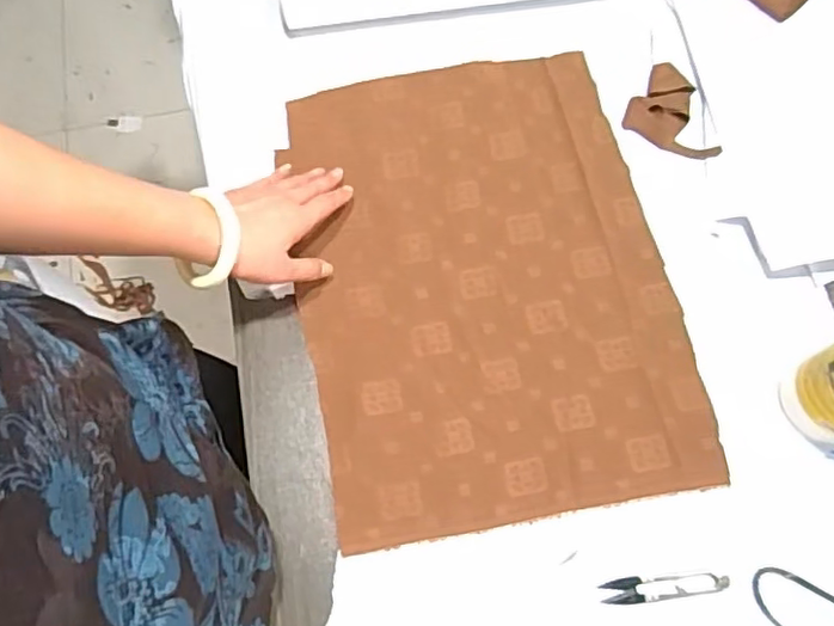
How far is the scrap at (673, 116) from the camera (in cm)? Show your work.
Edge pixels: (630, 100), (721, 151)
Actual span ~ 11.1 cm
Span in pixels = sqrt((721 - 630)**2 + (151 - 100)**2) = 104 px
Focal length ~ 690 px
Depth = focal length * actual span / span in pixels = 690 * 11.1 / 104 = 73.6 cm
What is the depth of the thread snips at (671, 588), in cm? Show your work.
Edge pixels: (599, 590), (727, 575)
Actual span ~ 10.8 cm
Span in pixels = sqrt((727 - 599)**2 + (590 - 575)**2) = 129 px
Depth = focal length * actual span / span in pixels = 690 * 10.8 / 129 = 57.8 cm
